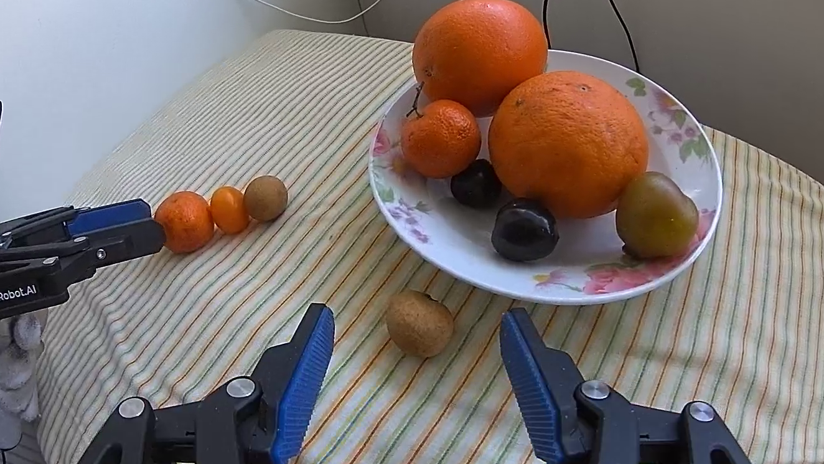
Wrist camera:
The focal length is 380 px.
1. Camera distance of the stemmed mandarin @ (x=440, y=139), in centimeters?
Looks like 16.3 cm.
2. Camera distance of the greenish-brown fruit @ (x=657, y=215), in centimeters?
Looks like 11.9 cm.
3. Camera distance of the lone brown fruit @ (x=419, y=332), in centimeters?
Looks like 13.6 cm.
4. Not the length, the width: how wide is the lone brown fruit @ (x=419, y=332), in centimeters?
Close to 2.7 cm.
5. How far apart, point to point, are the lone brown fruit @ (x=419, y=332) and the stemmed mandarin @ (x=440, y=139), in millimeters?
About 81 mm apart.
